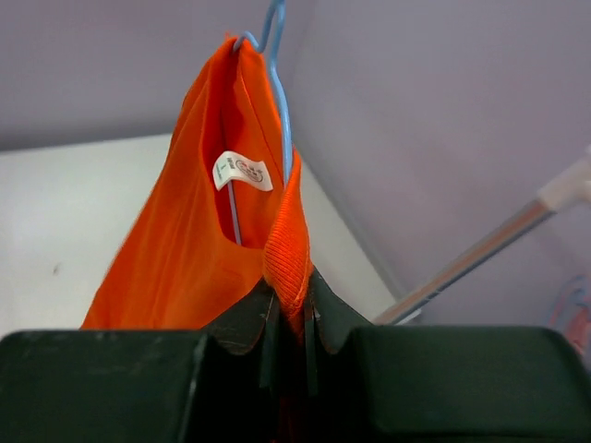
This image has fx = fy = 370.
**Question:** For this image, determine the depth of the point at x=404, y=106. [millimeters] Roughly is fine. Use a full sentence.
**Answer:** The picture puts the point at x=404, y=106 at a depth of 654 mm.

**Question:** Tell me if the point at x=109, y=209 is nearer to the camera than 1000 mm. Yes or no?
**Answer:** yes

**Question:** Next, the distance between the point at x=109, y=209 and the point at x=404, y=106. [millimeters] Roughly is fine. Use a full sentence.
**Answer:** A straight line from the point at x=109, y=209 to the point at x=404, y=106 would be 579 mm long.

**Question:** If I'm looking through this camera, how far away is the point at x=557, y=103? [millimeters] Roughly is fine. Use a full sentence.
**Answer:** The range from the camera to the point at x=557, y=103 is 454 mm.

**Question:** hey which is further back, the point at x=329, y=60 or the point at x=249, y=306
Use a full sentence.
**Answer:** Given the point at x=329, y=60 and the point at x=249, y=306, the farther one from the lens is the point at x=329, y=60.

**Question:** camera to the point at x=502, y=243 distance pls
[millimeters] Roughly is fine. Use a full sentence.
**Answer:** From the viewpoint of this photo, the point at x=502, y=243 is 340 mm away.

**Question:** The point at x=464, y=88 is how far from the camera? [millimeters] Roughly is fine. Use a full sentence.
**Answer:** Seen from the camera, the point at x=464, y=88 lies at a depth of 552 mm.

